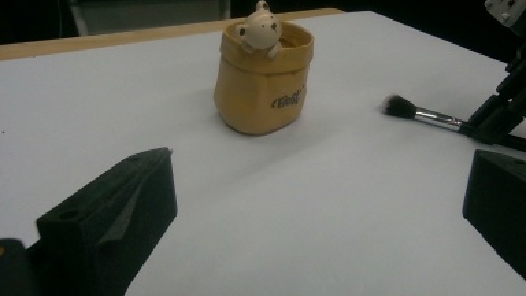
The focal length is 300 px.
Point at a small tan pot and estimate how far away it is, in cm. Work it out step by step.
Position in the image: (260, 85)
Edges: (220, 71), (305, 83)
Apparent span = √((305 − 220)² + (83 − 71)²) = 86 px
True span ≈ 7.2 cm
Distance from the camera = focal length × true span / apparent span = 300 × 7.2 / 86 = 25.1 cm
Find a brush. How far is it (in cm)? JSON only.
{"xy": [397, 107], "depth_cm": 31.3}
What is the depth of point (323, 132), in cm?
27.9
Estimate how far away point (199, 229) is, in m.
0.183
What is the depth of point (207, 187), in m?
0.210
